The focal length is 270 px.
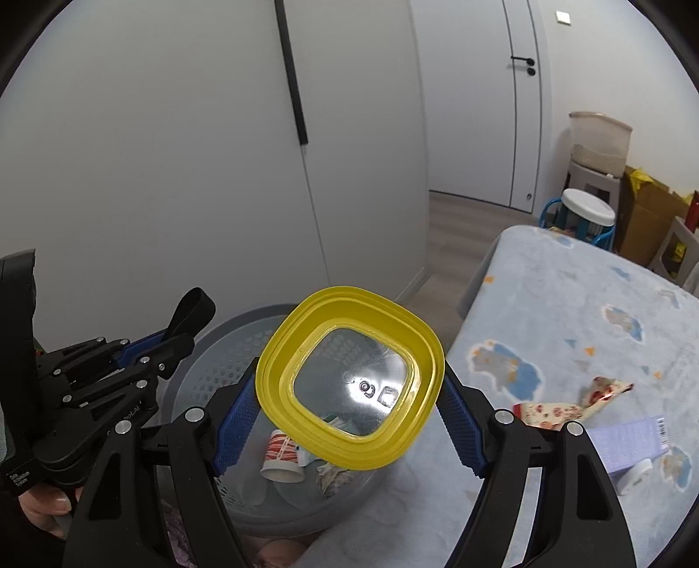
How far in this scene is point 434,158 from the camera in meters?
1.631

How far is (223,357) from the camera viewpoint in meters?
0.322

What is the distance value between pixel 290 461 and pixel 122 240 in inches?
15.45

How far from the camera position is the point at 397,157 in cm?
64.4

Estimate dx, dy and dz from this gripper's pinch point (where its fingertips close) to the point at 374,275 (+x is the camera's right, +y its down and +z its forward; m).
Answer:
(0.066, -0.084, 0.619)

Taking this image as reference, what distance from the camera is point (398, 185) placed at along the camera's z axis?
69.5cm

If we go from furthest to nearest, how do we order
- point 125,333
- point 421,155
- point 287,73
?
point 421,155
point 287,73
point 125,333

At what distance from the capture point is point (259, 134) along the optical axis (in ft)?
1.118

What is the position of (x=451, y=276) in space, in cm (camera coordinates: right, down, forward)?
(42.5, -6.9, 106.6)

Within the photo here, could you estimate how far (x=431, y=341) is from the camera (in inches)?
4.31

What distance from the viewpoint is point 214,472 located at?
54mm

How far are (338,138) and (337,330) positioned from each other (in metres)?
0.471

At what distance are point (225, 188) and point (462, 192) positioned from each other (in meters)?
1.726

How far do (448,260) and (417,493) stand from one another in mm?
1113

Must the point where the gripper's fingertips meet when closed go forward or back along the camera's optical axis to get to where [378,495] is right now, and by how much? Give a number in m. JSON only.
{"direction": "forward", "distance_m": 0.033}

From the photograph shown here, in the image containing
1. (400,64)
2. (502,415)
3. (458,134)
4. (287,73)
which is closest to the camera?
(502,415)

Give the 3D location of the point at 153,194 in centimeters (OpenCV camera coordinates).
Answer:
(-24.7, -12.4, 25.5)

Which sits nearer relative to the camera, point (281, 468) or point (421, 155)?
point (281, 468)

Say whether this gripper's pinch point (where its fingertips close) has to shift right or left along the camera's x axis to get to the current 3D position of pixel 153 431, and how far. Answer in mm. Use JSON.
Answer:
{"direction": "left", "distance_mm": 67}

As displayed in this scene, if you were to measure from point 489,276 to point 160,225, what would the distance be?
17.70 inches

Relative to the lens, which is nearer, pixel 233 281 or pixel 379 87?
pixel 233 281

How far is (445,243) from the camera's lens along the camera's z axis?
1268 mm

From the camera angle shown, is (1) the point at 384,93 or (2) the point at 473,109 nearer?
(1) the point at 384,93

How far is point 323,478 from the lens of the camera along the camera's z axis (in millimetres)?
343

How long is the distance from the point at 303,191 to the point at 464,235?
1.100 meters

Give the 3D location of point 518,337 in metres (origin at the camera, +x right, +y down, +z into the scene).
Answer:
(0.188, 0.049, 0.255)

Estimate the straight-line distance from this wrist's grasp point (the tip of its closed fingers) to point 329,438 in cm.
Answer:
4.5
